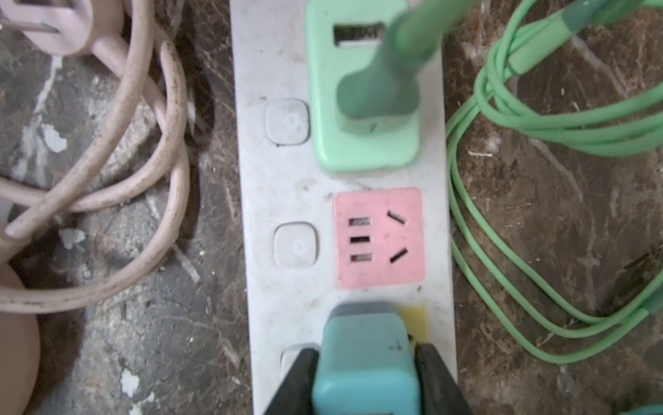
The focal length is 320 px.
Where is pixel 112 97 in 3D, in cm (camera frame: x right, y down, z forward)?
(-9.2, -4.4, 14.4)

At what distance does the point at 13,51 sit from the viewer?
0.142 meters

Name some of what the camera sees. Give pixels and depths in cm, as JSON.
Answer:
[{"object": "green charger", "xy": [355, 135], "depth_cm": 7.1}, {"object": "free pink socket", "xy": [379, 239], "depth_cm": 12.0}, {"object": "teal plug", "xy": [365, 391], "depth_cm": 7.7}]

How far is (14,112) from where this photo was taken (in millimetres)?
144

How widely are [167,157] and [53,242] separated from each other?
6.2cm

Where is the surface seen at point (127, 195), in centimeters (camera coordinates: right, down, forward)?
(-8.0, -0.5, 13.7)

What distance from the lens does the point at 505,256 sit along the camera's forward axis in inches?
5.97

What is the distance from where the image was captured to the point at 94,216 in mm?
148

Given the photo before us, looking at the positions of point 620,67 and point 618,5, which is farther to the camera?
point 620,67

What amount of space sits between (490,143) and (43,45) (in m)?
0.188

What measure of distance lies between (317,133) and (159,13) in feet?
0.383

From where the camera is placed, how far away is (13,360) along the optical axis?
0.139 meters

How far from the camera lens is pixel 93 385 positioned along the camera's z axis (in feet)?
0.505

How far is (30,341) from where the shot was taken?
146 mm

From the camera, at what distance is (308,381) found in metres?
0.083

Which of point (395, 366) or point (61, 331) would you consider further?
point (61, 331)

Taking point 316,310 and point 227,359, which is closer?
point 316,310

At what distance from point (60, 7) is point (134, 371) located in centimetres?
13.6
